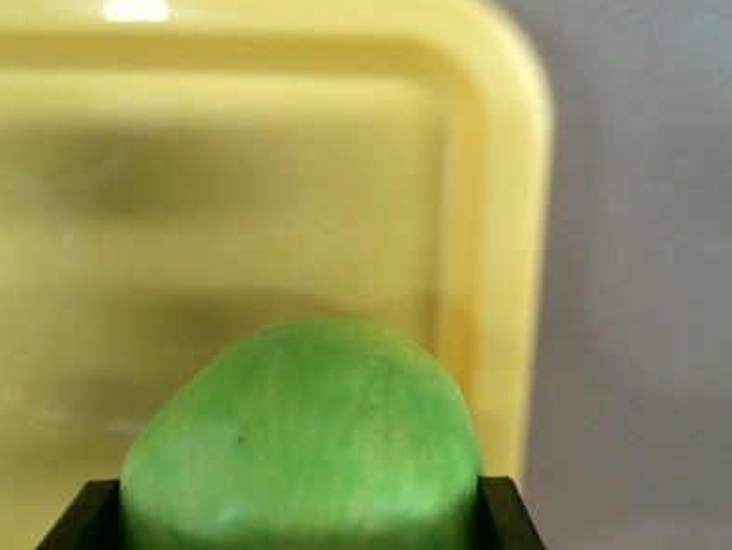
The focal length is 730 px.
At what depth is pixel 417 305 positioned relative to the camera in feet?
0.679

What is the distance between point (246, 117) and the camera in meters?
0.201

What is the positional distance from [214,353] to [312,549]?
11.0cm

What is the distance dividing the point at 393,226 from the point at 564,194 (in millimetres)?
47

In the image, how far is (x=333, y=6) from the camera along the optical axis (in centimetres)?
16.8

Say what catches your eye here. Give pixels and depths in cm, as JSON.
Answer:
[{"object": "apple", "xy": [301, 481], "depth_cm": 12.4}, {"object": "tray floor", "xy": [119, 10], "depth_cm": 18.0}]

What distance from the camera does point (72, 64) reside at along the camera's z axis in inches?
7.99

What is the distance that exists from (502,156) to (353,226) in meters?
0.051

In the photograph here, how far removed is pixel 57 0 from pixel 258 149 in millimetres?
64

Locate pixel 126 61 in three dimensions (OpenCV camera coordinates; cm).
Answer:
(-6.7, -6.0, 19.8)

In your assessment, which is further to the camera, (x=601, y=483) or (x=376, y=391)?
(x=601, y=483)

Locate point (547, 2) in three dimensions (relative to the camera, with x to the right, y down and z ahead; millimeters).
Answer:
(47, -71, 186)

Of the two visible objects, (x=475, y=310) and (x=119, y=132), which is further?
(x=119, y=132)

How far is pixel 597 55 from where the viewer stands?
0.617 feet

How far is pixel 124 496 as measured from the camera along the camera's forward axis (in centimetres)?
13.9

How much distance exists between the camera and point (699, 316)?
202 mm

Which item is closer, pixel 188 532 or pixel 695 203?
pixel 188 532

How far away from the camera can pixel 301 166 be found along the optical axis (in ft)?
0.663
